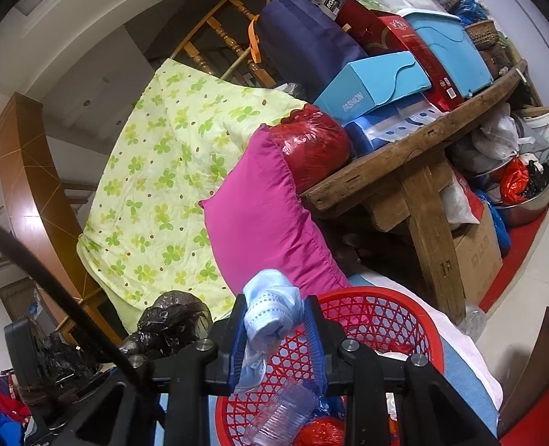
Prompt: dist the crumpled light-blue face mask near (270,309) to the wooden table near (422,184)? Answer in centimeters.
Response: 47.1 cm

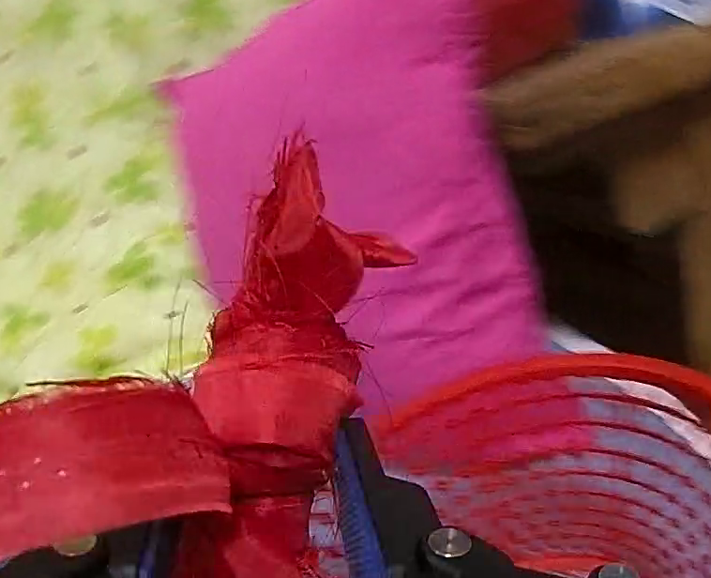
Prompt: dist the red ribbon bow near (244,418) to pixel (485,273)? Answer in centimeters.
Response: 26.0 cm

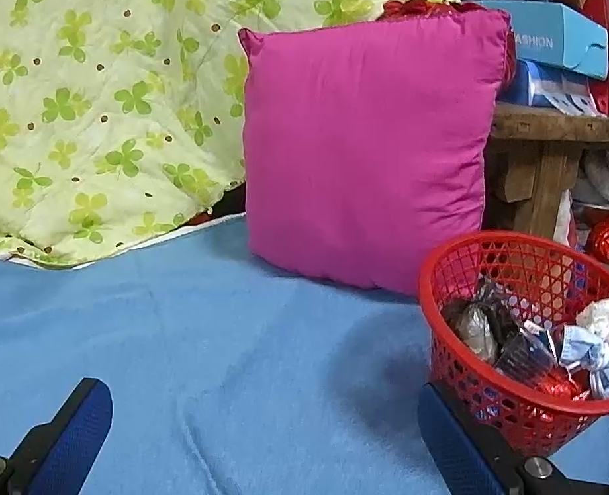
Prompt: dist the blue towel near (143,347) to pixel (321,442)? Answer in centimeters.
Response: 26.6 cm

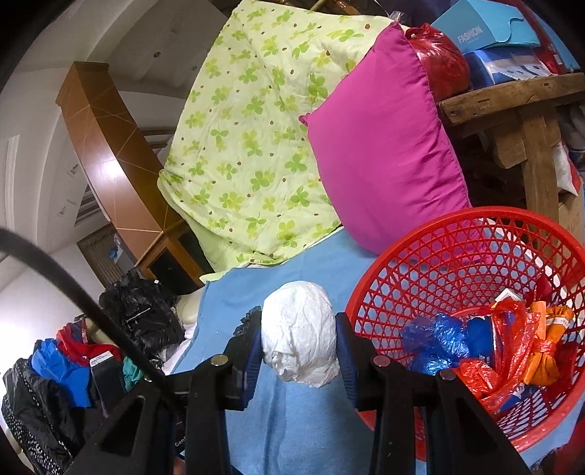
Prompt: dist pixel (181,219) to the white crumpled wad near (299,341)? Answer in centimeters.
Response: 139.1 cm

